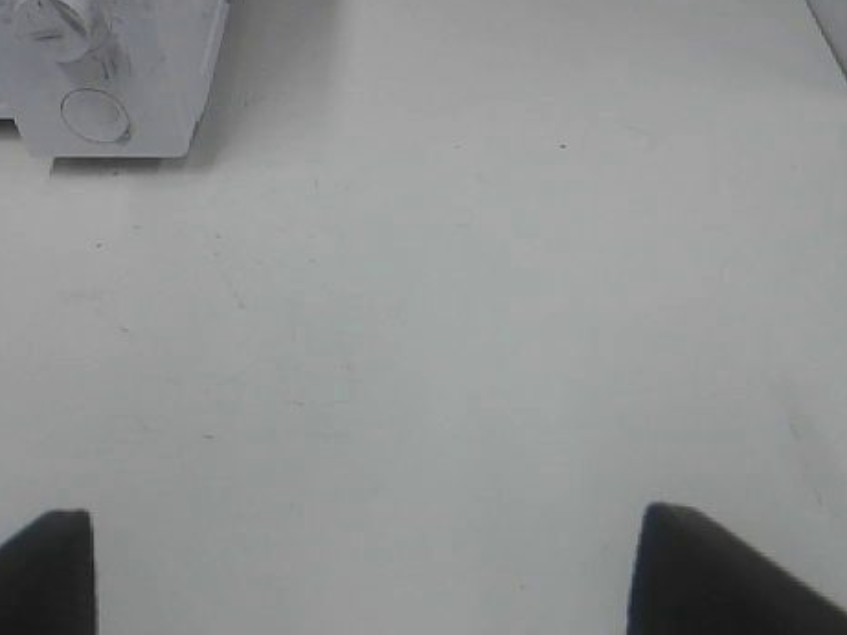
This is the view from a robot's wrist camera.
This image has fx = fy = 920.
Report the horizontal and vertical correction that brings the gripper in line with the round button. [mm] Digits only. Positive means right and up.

-139, +5

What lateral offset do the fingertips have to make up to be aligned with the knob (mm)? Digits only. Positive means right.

-138

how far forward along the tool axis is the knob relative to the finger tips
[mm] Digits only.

365

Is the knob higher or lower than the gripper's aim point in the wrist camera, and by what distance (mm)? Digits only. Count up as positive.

+59

